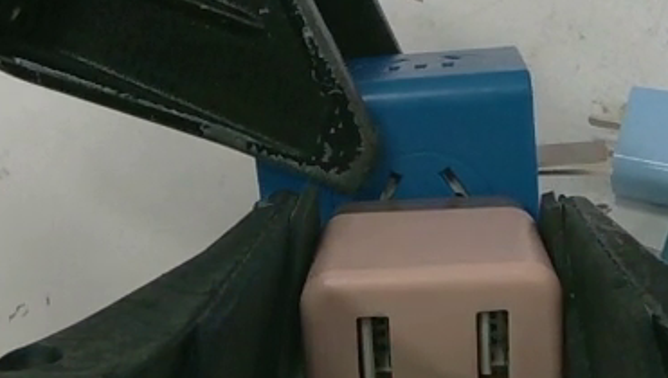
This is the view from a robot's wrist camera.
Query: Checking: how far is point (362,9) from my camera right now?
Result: It's roughly 214 mm from the lens.
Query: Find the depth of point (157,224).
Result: Around 382 mm.
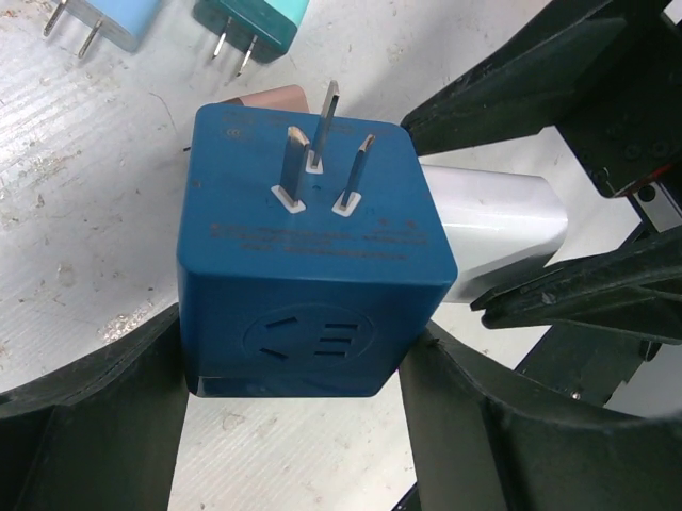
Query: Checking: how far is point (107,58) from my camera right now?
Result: It's roughly 185 mm from the lens.
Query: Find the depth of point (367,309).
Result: Around 102 mm.
